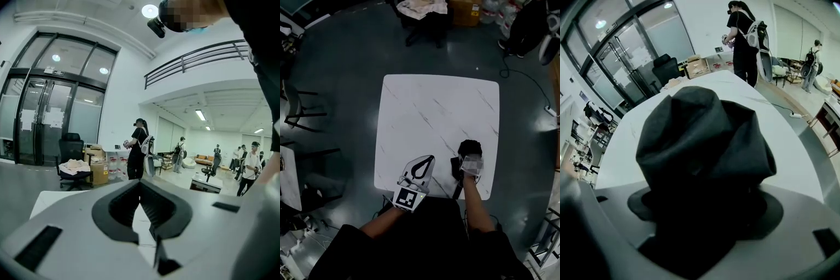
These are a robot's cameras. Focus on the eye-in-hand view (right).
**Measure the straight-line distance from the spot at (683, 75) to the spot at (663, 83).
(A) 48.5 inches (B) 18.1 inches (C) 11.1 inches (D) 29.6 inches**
B

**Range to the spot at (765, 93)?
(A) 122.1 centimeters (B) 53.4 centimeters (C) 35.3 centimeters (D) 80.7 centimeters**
A

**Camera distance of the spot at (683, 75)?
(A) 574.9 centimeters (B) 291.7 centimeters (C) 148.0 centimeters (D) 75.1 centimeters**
C

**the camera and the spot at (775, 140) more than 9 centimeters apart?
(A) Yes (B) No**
A

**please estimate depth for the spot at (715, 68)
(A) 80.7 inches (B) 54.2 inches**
B

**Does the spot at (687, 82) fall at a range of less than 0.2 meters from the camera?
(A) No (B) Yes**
A

